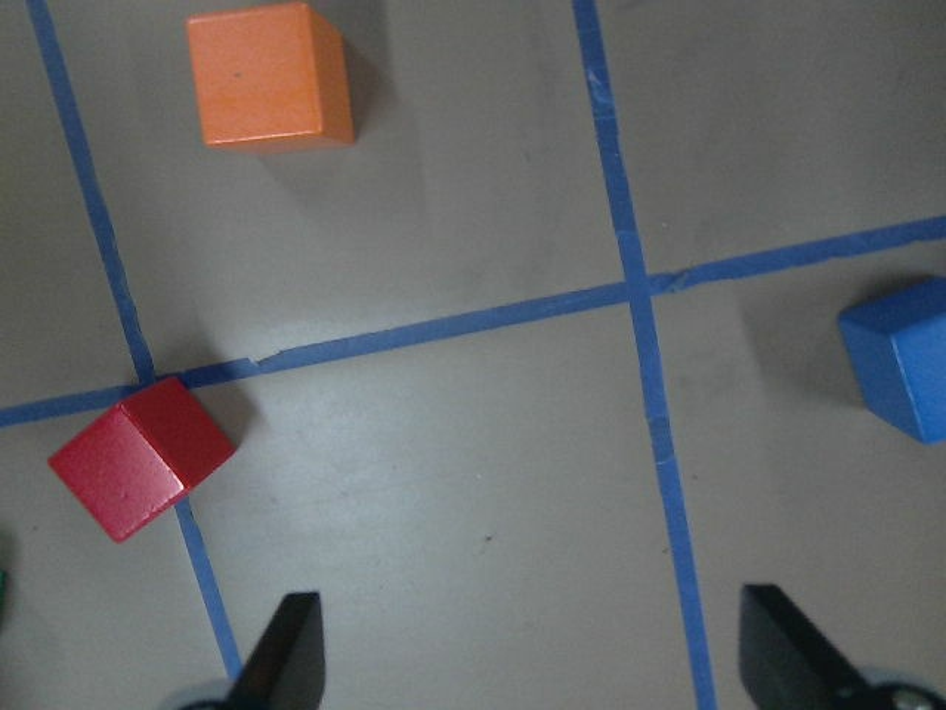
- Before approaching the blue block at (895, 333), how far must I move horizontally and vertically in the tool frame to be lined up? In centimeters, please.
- The sideways and vertical offset from the gripper's axis to the blue block at (895, 333) is 15.0 centimeters right and 5.4 centimeters up.
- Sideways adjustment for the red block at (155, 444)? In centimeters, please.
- Estimate: 15.2 centimeters left.
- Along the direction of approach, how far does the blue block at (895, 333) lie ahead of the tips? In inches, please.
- It's 4.4 inches.
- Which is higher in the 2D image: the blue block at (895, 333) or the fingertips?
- In the 2D image, the blue block at (895, 333) appears higher than the fingertips.
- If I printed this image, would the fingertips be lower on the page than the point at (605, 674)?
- No.
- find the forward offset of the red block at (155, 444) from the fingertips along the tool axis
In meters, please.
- Approx. 0.141 meters.
